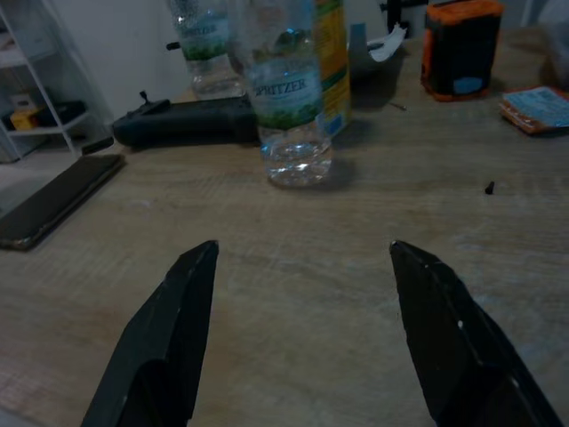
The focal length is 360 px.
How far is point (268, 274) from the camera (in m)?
0.240
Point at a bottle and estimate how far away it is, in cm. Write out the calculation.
Pixel: (276, 52)
Edge pixels: (248, 95), (321, 87)
Apparent size = √((321 - 248)² + (95 - 87)²) = 73 px
Physical size ≈ 5.6 cm
Distance = focal length × physical size / apparent size = 360 × 5.6 / 73 = 27.6 cm
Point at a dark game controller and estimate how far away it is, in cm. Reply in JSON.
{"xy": [218, 120], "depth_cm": 40.3}
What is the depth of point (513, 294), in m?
0.196
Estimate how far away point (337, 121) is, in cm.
37.2
